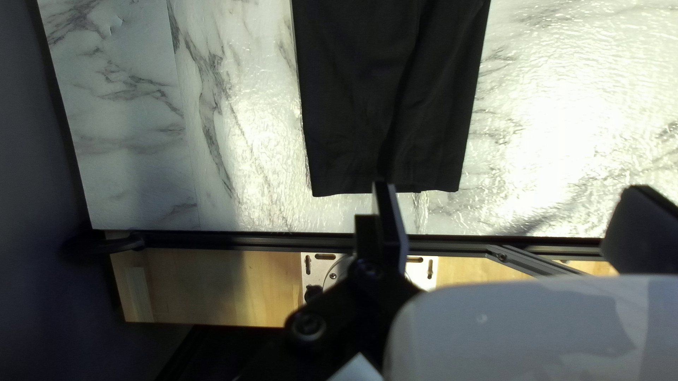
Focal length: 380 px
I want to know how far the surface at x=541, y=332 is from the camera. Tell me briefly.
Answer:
Around 7.1 centimetres.
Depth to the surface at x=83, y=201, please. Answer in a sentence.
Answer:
It's about 53.5 centimetres away.
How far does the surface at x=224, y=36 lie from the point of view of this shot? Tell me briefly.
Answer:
44.4 centimetres, roughly.
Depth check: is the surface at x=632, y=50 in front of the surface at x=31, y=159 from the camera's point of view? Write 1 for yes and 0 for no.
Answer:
1
